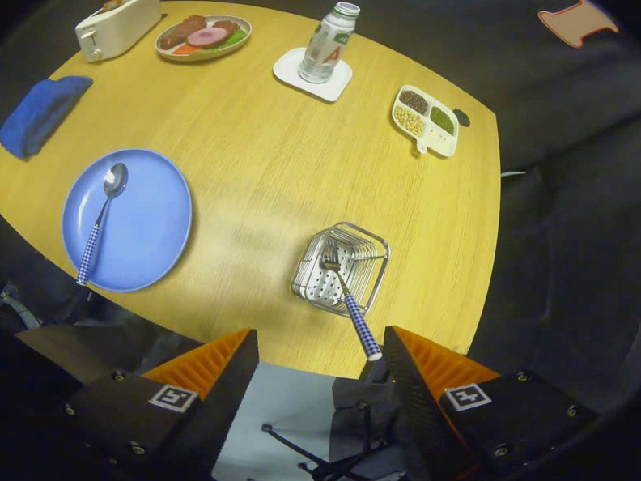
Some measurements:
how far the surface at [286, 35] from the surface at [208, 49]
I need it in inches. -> approximately 7.5 inches
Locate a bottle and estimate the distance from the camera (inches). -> [328, 41], 11.3 inches
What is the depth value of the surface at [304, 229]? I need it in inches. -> approximately 14.5 inches
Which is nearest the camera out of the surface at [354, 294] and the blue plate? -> the blue plate
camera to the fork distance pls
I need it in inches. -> approximately 11.2 inches
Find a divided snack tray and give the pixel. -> [426, 120]
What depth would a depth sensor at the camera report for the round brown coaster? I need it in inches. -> no round brown coaster in this image
